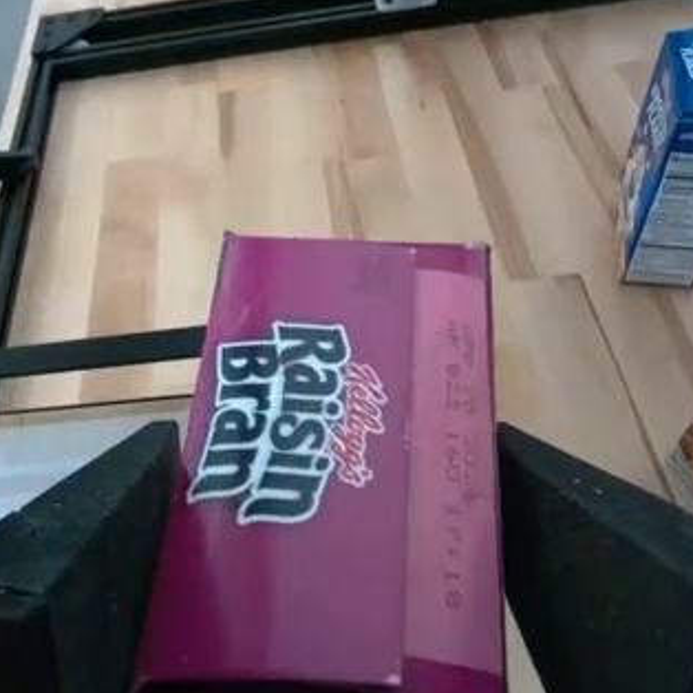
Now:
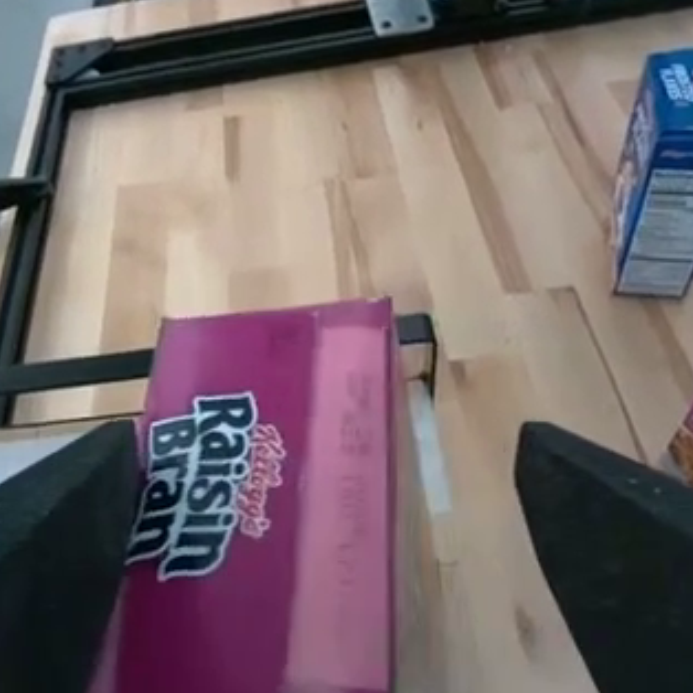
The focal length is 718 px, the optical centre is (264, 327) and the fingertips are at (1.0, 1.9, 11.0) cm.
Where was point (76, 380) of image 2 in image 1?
[63, 365]
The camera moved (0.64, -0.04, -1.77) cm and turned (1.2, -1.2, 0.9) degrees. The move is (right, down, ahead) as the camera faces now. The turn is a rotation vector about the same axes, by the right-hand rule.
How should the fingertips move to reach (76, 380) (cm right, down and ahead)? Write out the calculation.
Match in image 1: (63, 365)
Lens distortion: small
Corrected for the turn = (63, 365) rotated by (-1.2, 1.2, -0.9) degrees = (80, 383)
Shift in x = 80 - 76 = 4 px, too small to triangulate
Depth by eye ≈ 23.4 cm
Right of the camera = (x - centre x) × depth / focal length = (76 - 264) × 23.4 / 718 = -6.1 cm
Down from the camera = (y - centre y) × depth / focal length = (380 - 327) × 23.4 / 718 = 1.7 cm
Offset = (right, down, depth) - fingertips = (-6.1, 1.7, 23.4) - (1.0, 1.9, 11.0) = (-7.1, -0.2, 12.4) cm
If I closed now, would that point be between the fingertips? no
